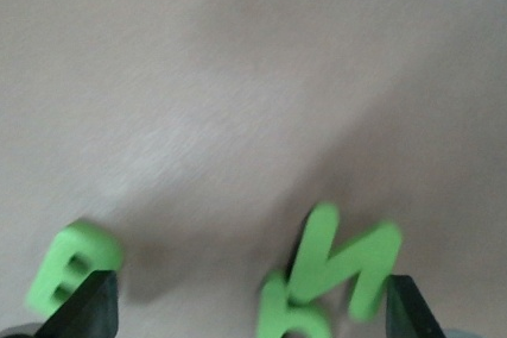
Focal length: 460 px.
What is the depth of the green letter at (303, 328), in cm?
14.5
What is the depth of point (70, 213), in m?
0.156
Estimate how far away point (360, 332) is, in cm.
15.4
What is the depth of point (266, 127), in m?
0.150
